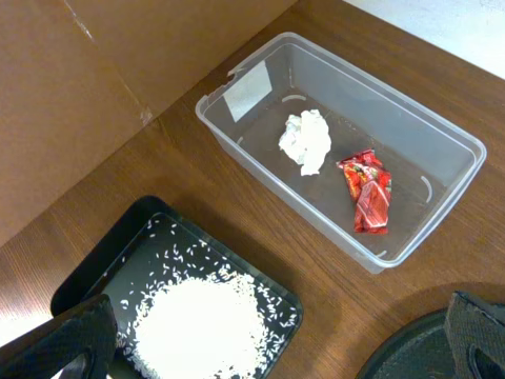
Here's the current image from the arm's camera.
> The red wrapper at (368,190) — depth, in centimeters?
Estimated at 43.4 centimetres.
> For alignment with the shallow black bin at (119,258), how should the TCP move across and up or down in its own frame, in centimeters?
To line the gripper up with the shallow black bin at (119,258) in its own frame, it should move 22.3 centimetres left and 21.2 centimetres down.
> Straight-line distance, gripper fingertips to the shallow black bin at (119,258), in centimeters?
About 43.0 centimetres from the shallow black bin at (119,258).
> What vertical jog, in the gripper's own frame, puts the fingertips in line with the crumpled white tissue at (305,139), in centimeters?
For the arm to point straight at the crumpled white tissue at (305,139), its up/down shift in the end effector's frame is 7.6 centimetres down.
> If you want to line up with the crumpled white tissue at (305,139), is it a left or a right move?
Easy: right.
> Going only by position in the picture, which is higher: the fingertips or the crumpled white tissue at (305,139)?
The crumpled white tissue at (305,139) is higher in the picture.
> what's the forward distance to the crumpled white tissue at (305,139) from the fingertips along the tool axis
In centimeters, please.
Estimated 39.5 centimetres.
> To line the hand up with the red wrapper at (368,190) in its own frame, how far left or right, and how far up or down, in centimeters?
Aligning the claw with the red wrapper at (368,190) in the tool frame takes 10.6 centimetres right and 11.8 centimetres down.
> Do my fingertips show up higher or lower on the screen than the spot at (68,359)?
In the photo, the fingertips appear higher than the spot at (68,359).
